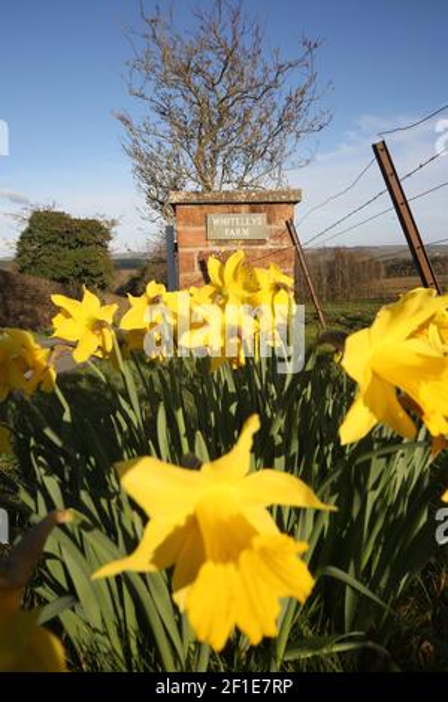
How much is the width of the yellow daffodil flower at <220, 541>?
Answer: 9.1 centimeters.
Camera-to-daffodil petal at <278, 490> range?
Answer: 28.6 centimeters.
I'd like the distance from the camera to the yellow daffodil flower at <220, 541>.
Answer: 28.3 centimeters.
